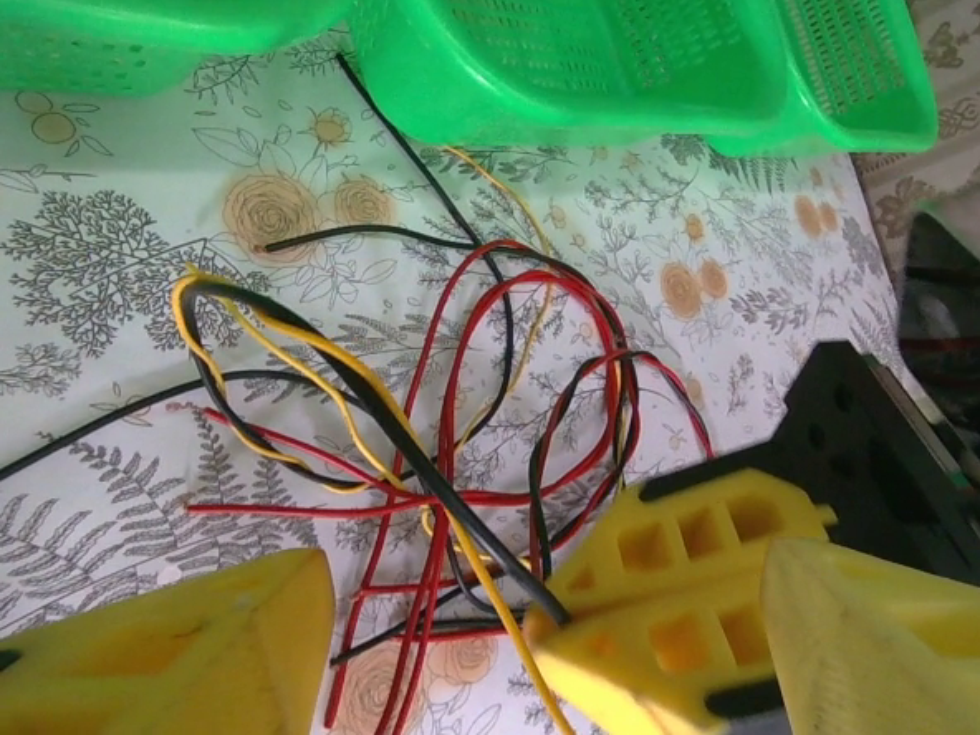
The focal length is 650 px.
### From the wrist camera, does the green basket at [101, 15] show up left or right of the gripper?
Left

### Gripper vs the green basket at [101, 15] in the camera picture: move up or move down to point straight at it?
Up

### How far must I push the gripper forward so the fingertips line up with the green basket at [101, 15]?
10 centimeters

